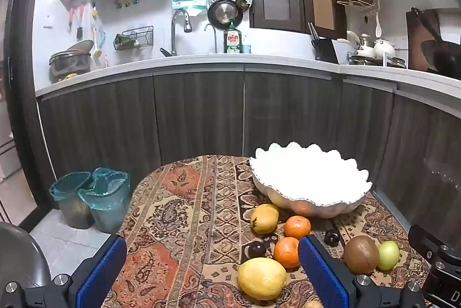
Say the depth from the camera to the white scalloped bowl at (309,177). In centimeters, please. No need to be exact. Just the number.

49

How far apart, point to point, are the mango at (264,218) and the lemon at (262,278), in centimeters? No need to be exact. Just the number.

13

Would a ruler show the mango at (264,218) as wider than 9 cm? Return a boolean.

False

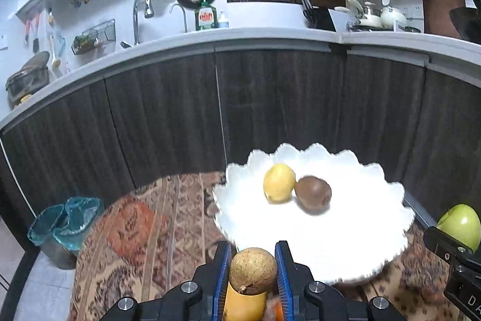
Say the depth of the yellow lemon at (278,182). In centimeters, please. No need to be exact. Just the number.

33

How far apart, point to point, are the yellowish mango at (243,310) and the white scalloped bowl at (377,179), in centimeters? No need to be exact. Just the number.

29

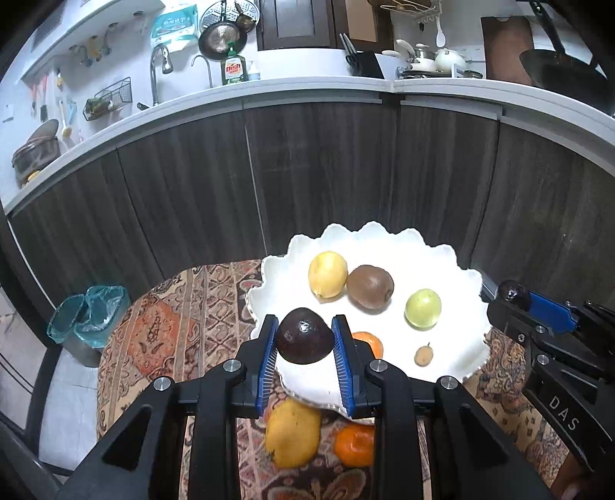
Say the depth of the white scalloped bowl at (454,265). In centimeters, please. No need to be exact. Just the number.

28

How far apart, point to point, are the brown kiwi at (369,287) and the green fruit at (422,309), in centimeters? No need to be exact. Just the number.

7

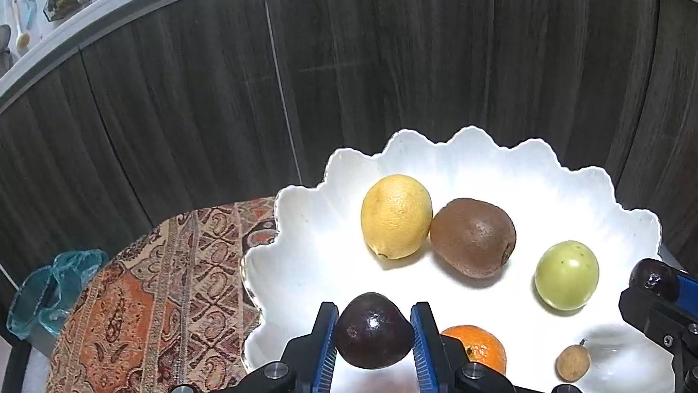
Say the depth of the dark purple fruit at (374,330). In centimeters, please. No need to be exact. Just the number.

10

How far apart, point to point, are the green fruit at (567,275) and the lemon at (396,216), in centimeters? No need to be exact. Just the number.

12

